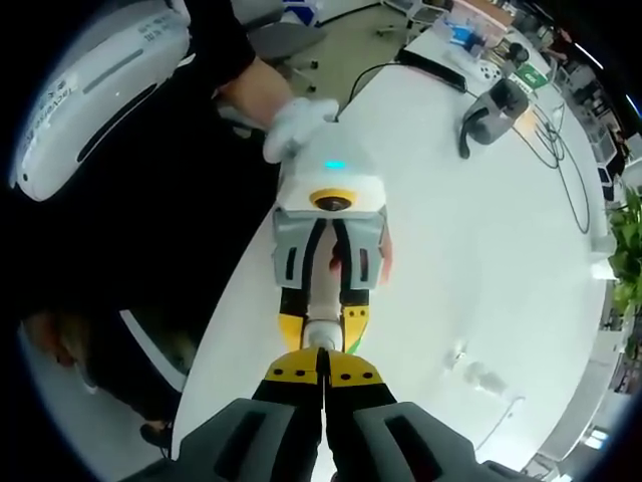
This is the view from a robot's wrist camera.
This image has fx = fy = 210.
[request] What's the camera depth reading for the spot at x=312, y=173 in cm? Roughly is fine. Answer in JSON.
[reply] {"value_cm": 11}
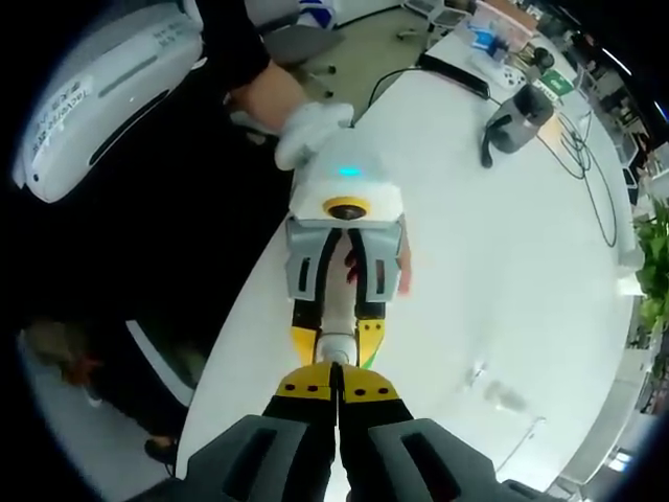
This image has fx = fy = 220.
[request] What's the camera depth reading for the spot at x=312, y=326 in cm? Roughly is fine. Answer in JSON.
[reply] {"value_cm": 16}
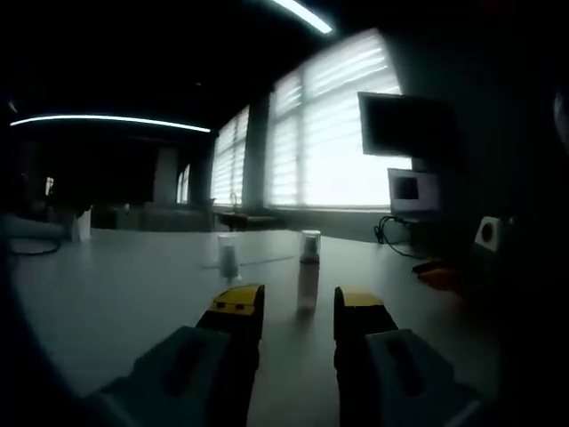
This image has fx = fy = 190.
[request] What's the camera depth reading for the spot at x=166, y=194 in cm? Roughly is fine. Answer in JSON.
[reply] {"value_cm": 416}
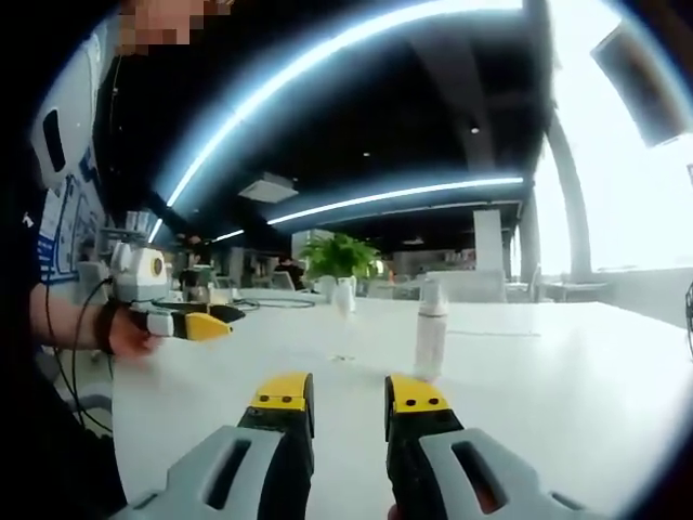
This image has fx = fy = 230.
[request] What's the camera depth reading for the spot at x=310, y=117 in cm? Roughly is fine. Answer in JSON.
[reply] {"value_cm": 233}
